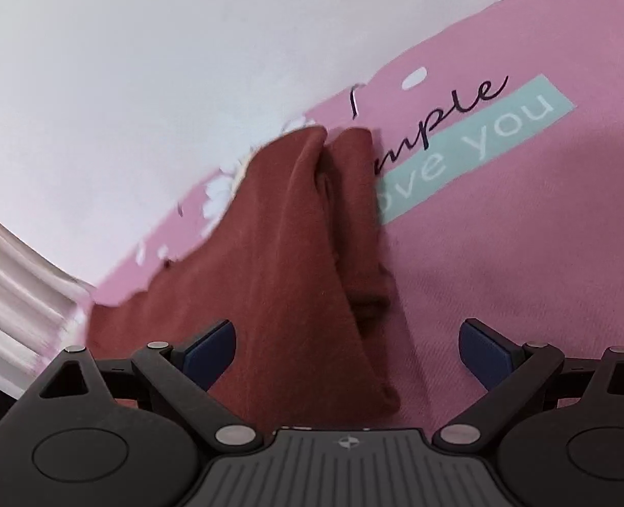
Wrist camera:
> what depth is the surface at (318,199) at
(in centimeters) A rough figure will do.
23
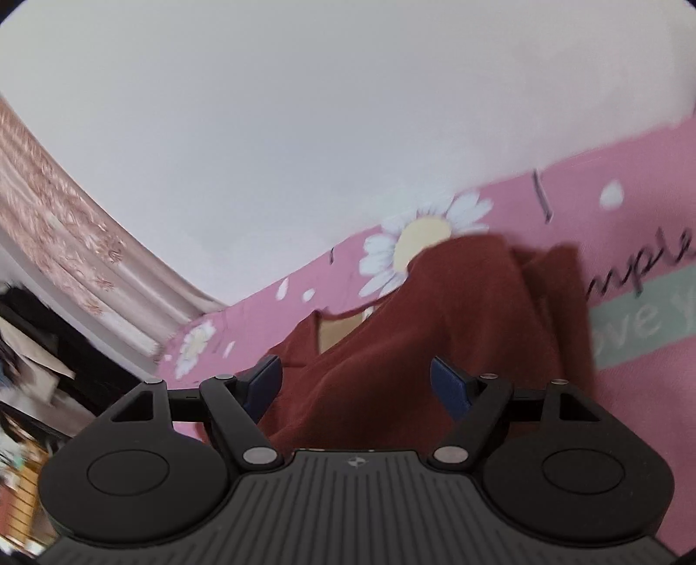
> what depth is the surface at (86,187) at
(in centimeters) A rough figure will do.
45
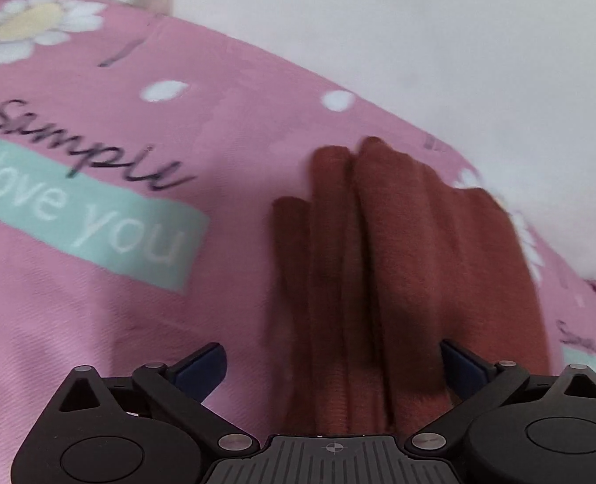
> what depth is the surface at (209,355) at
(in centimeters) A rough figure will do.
12
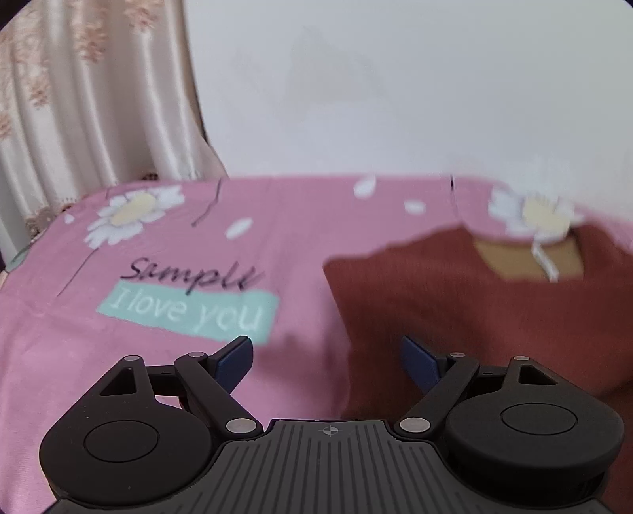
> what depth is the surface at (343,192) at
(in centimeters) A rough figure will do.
35
